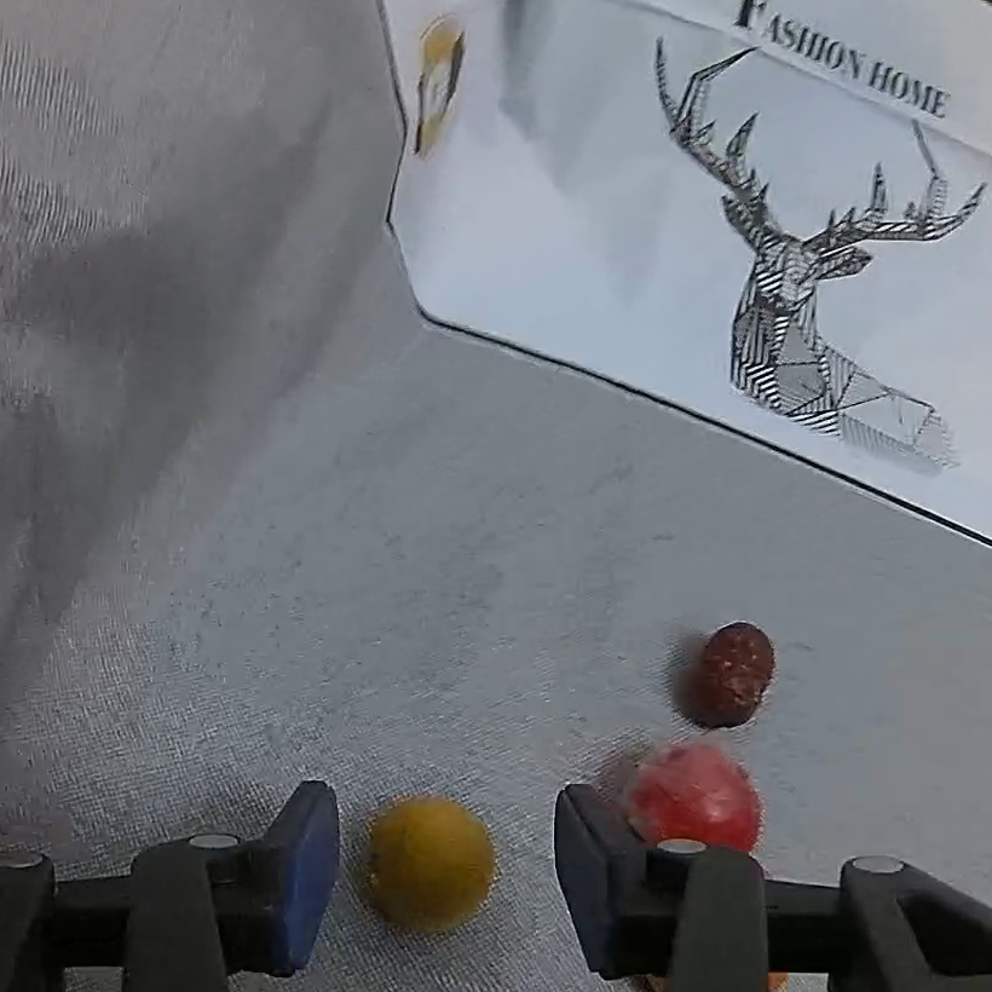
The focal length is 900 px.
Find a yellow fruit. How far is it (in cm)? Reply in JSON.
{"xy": [427, 845], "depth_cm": 18.1}
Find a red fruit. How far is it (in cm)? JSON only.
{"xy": [690, 790], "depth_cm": 20.4}
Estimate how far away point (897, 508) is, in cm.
35.4
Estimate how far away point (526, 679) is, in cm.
24.3
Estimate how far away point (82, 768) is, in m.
0.186
